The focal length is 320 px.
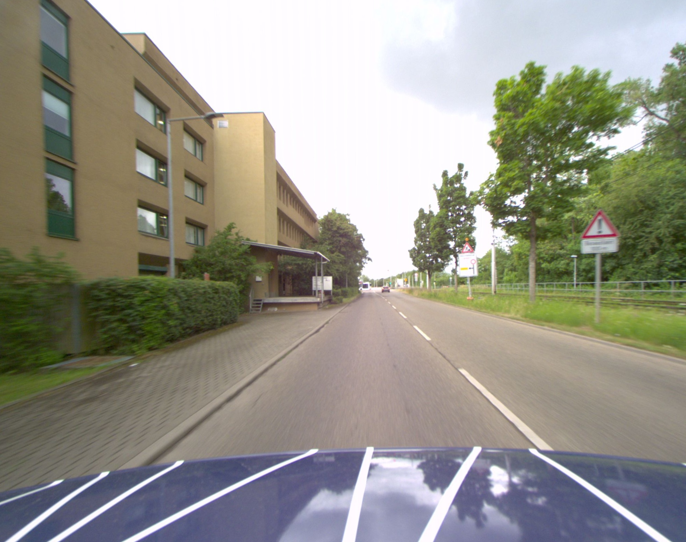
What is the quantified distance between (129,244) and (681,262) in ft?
109

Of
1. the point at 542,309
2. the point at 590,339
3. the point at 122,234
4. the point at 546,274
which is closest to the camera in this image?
the point at 590,339

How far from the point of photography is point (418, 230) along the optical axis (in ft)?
125

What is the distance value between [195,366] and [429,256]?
33.0 metres

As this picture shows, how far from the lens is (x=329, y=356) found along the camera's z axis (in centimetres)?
761

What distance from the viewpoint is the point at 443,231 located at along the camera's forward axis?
81.2ft

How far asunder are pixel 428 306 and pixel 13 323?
19709 millimetres

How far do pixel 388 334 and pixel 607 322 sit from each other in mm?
6216

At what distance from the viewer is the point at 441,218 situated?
2487cm

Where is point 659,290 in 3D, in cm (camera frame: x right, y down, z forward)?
(2262, 135, 2064)

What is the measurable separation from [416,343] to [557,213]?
8867 mm

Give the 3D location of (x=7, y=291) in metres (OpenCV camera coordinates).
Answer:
(-6.70, 0.44, 7.02)

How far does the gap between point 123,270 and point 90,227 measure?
7.28 ft

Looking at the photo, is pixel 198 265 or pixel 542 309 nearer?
pixel 542 309

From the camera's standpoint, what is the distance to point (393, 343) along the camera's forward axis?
28.9 feet

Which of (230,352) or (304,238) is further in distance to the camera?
(304,238)

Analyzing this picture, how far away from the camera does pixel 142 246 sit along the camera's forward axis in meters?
15.8

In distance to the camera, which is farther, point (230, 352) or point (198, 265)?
point (198, 265)

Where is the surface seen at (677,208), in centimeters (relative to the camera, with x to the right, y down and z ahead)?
(2348, -437, 2050)

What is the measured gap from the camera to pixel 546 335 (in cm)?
870

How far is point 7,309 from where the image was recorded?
691cm

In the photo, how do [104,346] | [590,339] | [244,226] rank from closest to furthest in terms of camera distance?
[590,339]
[104,346]
[244,226]

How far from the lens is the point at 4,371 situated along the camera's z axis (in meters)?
7.16
